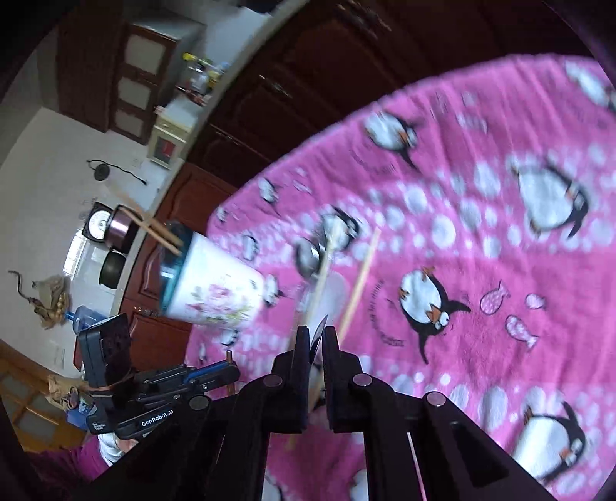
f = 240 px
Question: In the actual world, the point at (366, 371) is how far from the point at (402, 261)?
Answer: Around 8.4 centimeters.

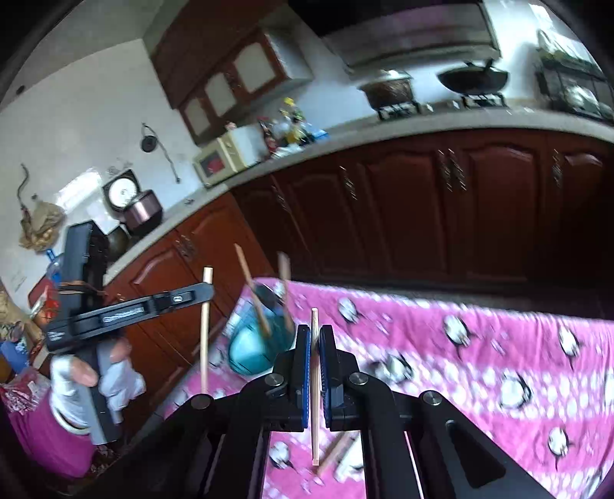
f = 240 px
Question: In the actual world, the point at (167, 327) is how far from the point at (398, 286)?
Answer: Around 124.9 centimeters.

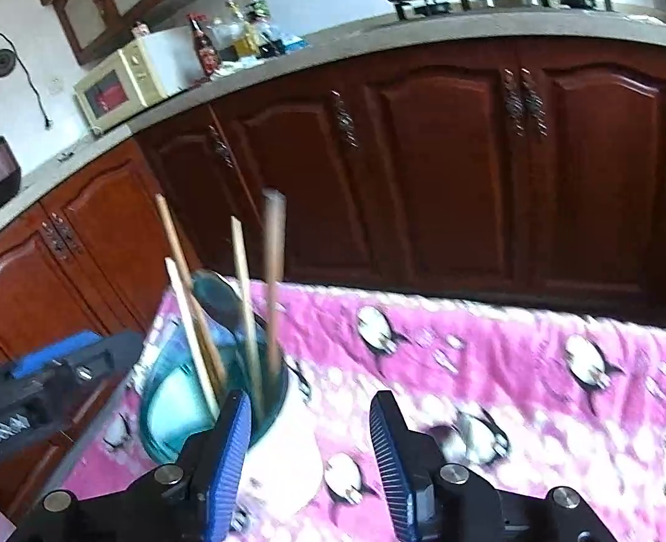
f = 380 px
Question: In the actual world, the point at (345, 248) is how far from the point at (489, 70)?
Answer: Around 66.3 centimeters.

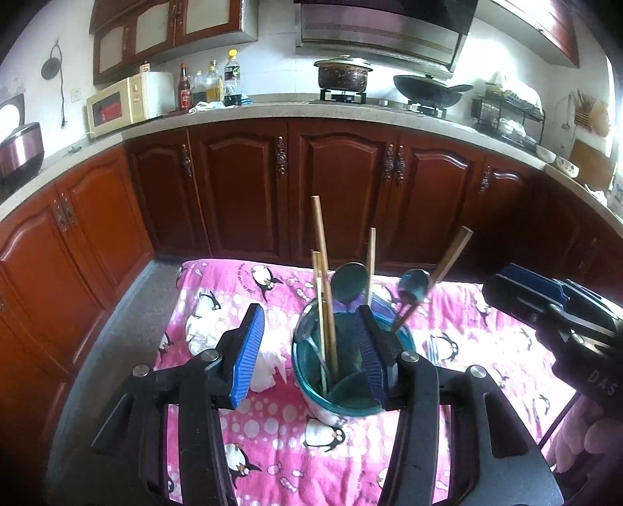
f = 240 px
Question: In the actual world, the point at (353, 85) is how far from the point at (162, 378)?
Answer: Around 106.4 centimeters.

